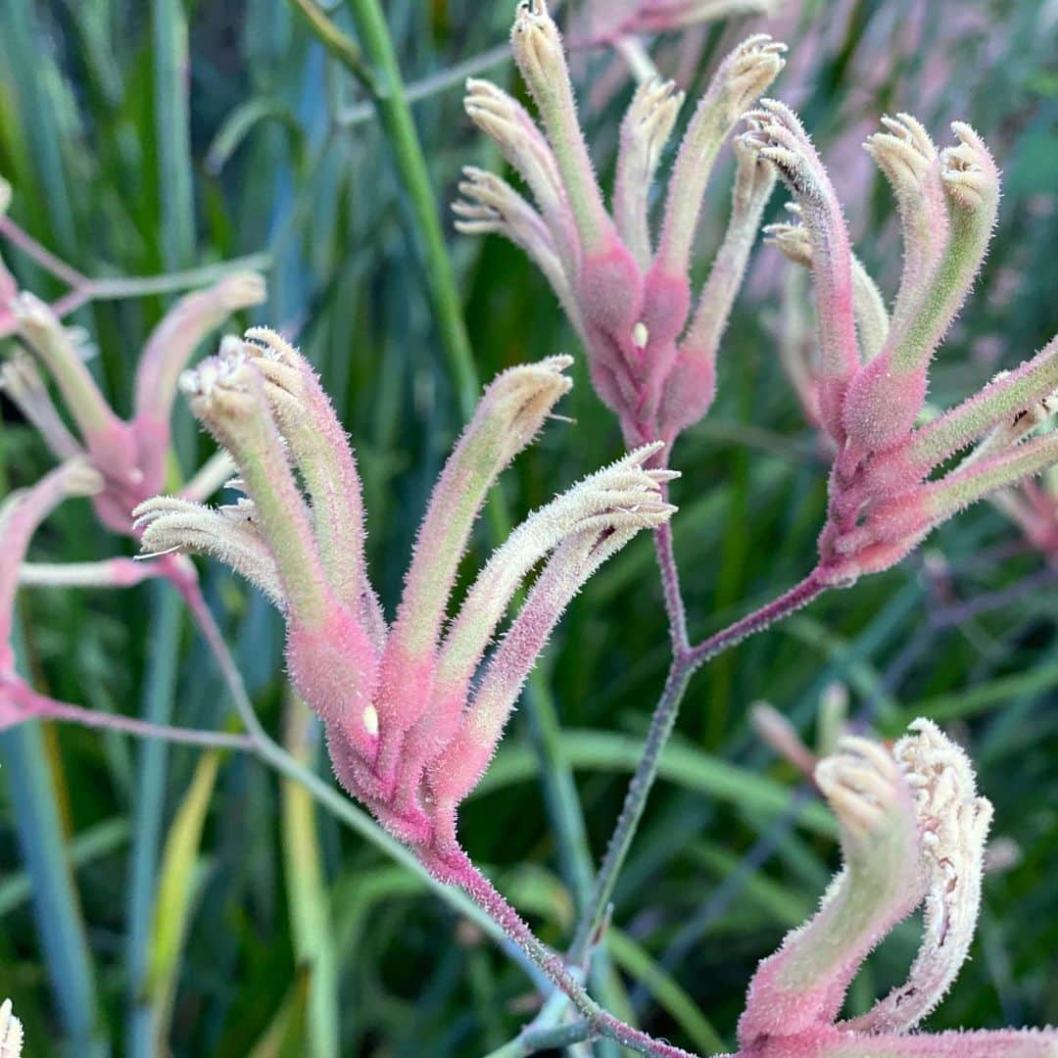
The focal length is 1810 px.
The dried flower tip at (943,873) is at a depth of 18.8 centimetres.
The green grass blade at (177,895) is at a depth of 30.1 centimetres.
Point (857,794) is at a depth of 16.6 centimetres.
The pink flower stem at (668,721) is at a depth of 21.7 centimetres.
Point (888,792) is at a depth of 16.5 centimetres.
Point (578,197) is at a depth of 22.4 centimetres.
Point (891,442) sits 20.2 centimetres from the camera.
